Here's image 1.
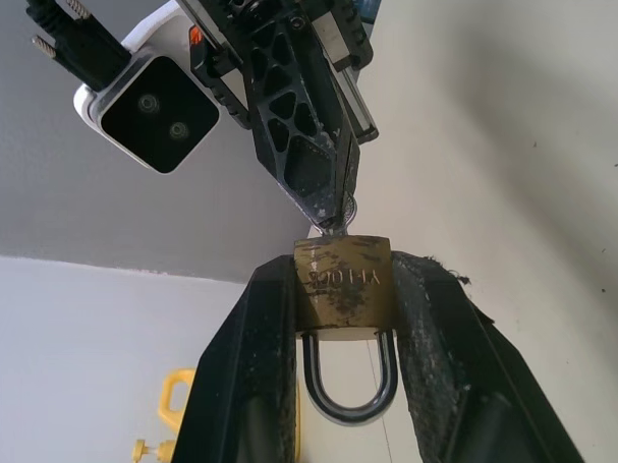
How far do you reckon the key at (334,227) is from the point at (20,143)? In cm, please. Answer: Around 69.5 cm
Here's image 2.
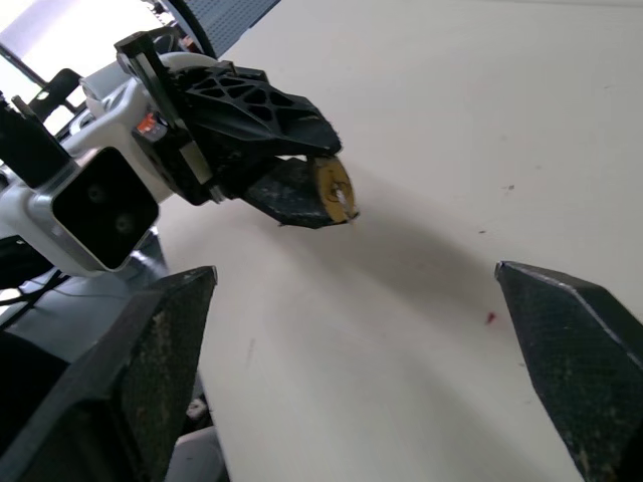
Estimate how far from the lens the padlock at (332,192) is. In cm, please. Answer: Around 13.8 cm
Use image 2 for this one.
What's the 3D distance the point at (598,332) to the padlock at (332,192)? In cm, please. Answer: Around 9.0 cm
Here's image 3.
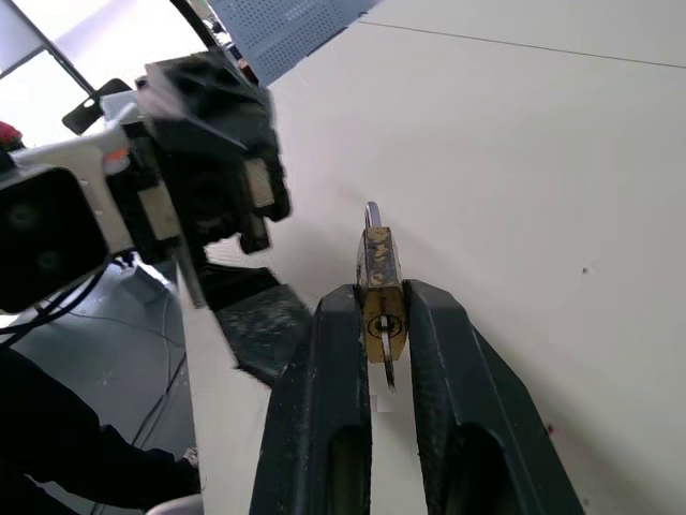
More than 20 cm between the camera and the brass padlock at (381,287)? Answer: Nope
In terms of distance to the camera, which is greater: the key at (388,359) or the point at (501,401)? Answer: The key at (388,359)
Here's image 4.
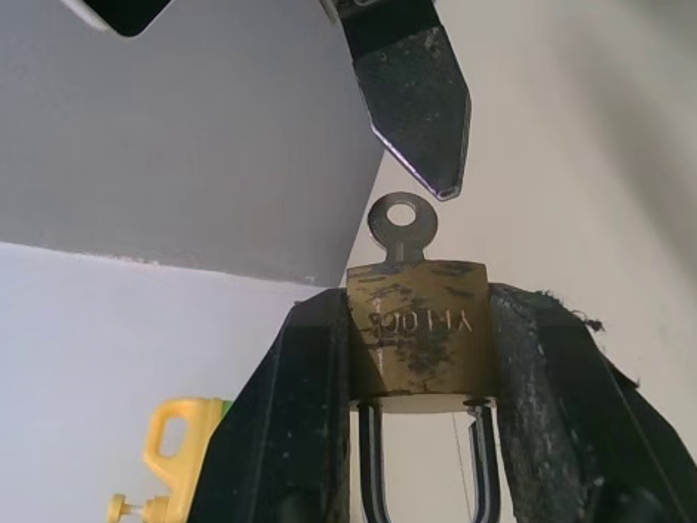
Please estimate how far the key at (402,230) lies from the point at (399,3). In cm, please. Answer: Around 6.1 cm
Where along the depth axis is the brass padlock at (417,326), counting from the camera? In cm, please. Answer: Around 9.1 cm
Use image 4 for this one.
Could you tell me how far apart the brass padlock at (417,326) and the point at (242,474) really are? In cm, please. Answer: Around 3.8 cm
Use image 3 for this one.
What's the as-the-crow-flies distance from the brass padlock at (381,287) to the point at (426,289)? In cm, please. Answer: Around 1.0 cm
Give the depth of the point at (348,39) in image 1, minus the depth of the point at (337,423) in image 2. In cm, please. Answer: -7.1 cm
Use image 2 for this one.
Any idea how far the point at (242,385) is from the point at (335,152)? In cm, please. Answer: Around 18.4 cm
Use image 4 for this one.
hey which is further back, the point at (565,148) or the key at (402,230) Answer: The point at (565,148)
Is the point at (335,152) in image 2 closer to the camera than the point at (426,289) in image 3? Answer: Nope
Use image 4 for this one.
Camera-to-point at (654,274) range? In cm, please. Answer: Around 21.1 cm
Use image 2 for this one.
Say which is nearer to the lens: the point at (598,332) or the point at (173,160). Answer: The point at (598,332)
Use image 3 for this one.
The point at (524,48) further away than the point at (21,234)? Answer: Yep
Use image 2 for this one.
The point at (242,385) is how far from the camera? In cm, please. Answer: Around 25.2 cm
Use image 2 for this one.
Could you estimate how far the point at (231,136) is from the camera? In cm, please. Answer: Around 13.8 cm
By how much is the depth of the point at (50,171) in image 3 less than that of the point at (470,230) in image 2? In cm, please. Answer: 9.8 cm
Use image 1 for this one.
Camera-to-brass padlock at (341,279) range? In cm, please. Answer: Around 9.0 cm
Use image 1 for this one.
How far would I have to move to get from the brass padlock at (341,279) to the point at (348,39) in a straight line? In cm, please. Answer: Around 8.9 cm
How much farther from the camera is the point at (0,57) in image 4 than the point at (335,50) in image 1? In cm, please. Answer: 47.2 cm
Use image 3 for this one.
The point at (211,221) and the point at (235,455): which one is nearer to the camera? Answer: The point at (211,221)
